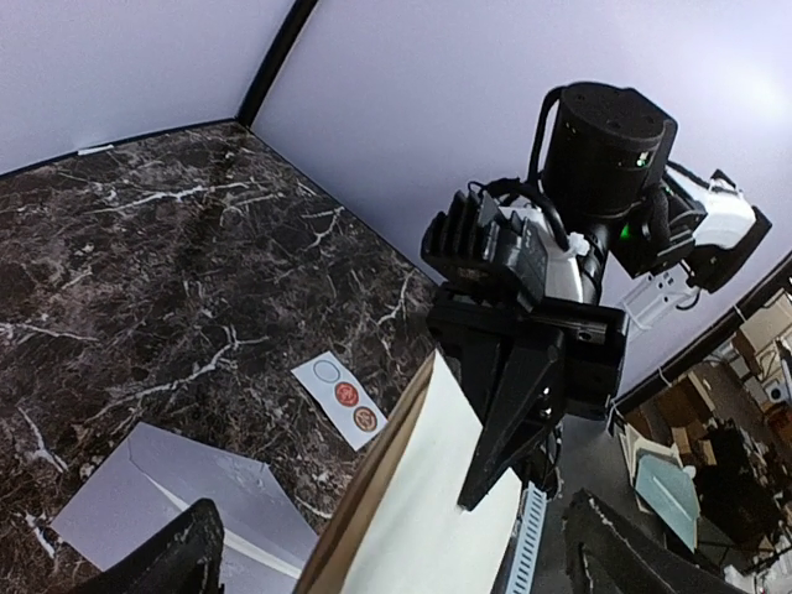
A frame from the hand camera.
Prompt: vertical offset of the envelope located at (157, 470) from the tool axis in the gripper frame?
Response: Down 17 centimeters.

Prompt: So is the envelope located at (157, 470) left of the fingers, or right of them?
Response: Left.

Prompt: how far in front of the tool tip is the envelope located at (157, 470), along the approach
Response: 15 centimeters.

